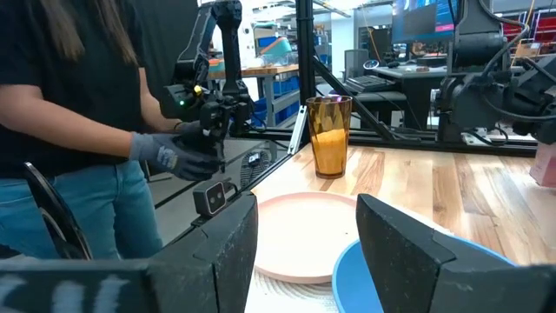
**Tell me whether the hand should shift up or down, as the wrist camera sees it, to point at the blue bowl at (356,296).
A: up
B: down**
B

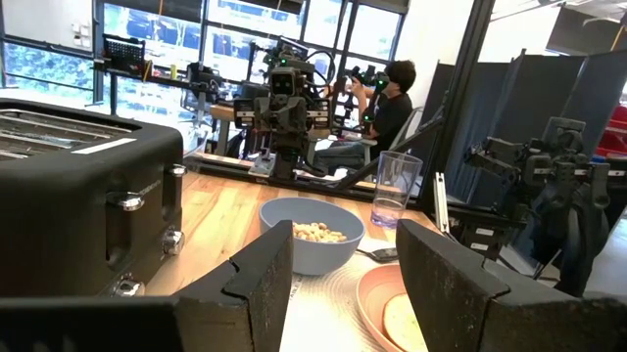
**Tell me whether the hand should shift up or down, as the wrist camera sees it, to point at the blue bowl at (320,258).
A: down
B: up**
A

